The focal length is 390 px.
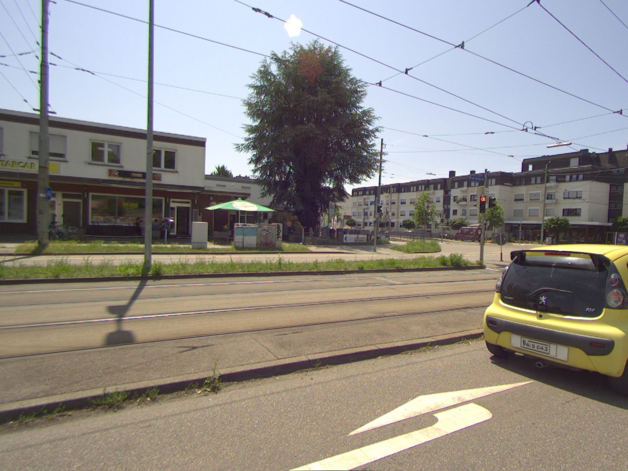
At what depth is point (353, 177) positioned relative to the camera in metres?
39.9

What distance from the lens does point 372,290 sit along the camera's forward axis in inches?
361

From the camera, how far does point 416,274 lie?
12351mm

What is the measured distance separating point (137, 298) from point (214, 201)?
80.0 ft

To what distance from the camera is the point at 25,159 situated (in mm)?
22881

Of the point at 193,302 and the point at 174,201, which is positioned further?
the point at 174,201

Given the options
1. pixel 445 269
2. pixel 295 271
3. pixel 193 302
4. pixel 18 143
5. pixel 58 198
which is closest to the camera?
pixel 193 302

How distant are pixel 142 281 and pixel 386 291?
5.72 meters

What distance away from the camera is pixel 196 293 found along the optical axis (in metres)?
8.04

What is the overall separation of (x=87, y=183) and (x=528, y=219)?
66.0 m

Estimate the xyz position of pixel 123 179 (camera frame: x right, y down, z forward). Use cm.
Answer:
(-1206, -342, 2520)

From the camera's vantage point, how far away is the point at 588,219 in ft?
192

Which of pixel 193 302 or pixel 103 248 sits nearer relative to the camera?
pixel 193 302

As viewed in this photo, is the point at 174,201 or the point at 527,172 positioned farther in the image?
the point at 527,172

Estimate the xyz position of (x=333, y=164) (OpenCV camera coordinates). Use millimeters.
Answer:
(1863, -6390, 36353)

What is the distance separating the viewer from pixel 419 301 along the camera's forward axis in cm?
792

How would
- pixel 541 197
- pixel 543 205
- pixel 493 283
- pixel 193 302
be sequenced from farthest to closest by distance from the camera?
1. pixel 543 205
2. pixel 541 197
3. pixel 193 302
4. pixel 493 283

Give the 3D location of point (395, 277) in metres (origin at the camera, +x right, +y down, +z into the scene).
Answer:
(2.44, 1.21, 11.43)

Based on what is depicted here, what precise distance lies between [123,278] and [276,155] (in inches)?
1112

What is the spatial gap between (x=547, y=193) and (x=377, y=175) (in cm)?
3906

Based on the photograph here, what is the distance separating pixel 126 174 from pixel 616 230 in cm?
6098

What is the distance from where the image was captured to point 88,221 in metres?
26.2

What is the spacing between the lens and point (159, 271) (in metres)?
10.0
